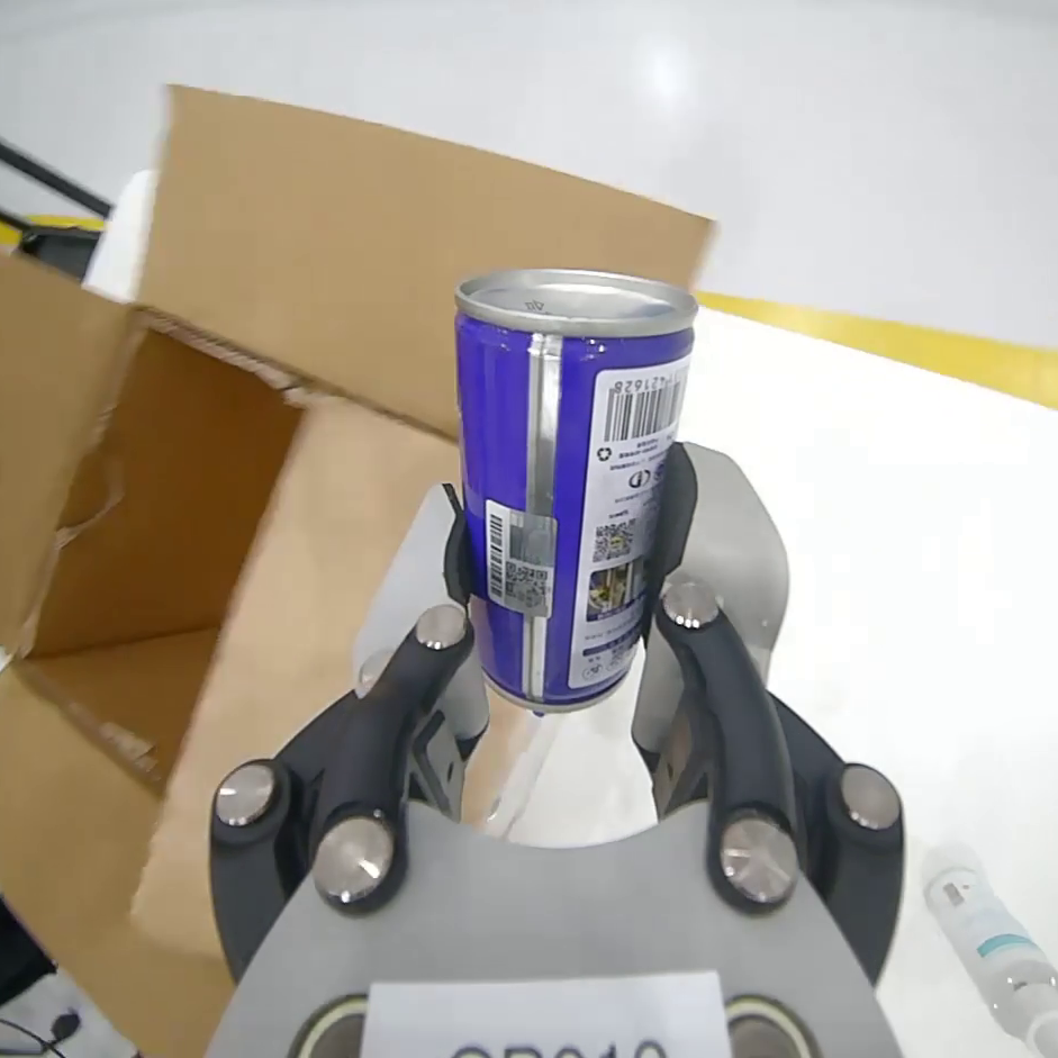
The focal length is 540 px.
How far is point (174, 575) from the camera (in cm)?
39.7
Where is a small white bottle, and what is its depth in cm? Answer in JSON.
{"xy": [1025, 994], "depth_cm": 22.9}
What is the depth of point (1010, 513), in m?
0.338
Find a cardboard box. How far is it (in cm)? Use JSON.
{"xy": [81, 470], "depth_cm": 31.4}
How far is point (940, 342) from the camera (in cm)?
91.6
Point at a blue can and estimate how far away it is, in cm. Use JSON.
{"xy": [570, 363], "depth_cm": 8.6}
